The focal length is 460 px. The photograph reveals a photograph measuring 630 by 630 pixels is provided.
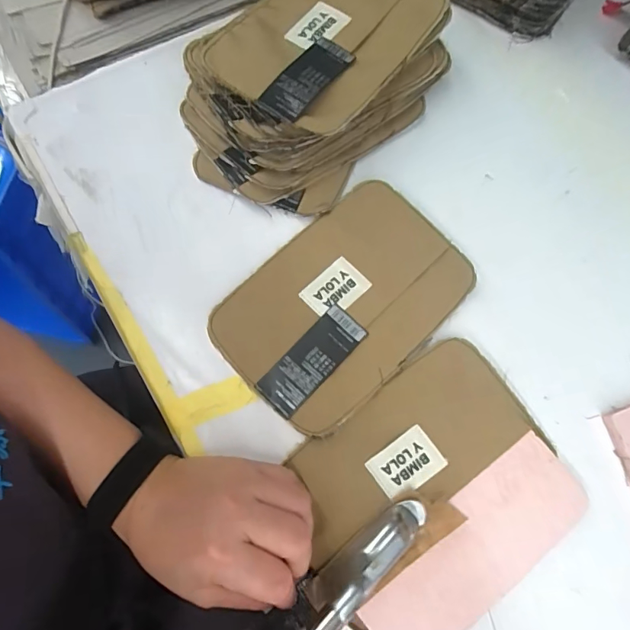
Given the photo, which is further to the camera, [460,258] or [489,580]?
[460,258]

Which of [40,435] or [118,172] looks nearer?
[40,435]

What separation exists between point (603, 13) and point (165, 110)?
0.447 m

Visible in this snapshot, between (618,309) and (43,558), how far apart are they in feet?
1.468

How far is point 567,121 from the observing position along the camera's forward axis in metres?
0.452

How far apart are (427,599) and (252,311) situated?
233 millimetres

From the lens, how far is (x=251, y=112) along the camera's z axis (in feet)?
1.143

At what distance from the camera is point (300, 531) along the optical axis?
0.883 ft

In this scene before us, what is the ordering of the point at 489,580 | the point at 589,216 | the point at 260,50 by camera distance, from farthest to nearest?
the point at 589,216
the point at 260,50
the point at 489,580

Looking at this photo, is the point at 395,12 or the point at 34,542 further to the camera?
the point at 395,12

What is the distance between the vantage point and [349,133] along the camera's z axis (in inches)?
15.38

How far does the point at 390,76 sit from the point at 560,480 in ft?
1.097

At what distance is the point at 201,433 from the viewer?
0.330 meters

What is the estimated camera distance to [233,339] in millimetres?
343

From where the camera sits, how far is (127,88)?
394 millimetres

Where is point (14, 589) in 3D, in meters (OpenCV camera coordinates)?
(-0.143, 0.131, 0.204)

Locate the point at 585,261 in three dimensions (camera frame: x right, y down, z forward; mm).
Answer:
(230, -46, 414)

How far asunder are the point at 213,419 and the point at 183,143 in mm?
235

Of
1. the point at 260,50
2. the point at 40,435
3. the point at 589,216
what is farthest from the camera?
the point at 589,216

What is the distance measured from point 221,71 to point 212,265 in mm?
152

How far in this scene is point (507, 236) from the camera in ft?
1.346

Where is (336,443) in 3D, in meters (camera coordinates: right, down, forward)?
(0.014, 0.093, 0.330)

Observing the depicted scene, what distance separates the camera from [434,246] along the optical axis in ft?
1.254
